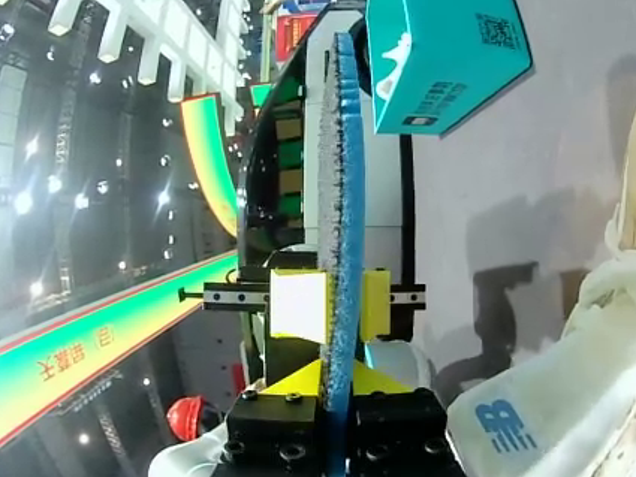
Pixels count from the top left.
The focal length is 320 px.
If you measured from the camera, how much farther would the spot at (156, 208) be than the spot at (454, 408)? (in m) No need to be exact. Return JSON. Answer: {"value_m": 5.92}
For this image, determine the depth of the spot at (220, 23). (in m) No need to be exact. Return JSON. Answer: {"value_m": 6.48}
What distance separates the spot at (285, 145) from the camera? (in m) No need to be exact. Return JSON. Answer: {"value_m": 2.70}
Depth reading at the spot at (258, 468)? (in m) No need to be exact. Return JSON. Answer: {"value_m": 0.06}
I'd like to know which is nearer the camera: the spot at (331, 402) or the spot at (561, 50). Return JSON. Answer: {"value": "spot at (331, 402)"}
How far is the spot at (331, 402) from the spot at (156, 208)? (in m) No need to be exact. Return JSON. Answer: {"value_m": 6.88}
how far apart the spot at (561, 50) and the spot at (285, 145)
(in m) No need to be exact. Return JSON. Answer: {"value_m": 2.65}
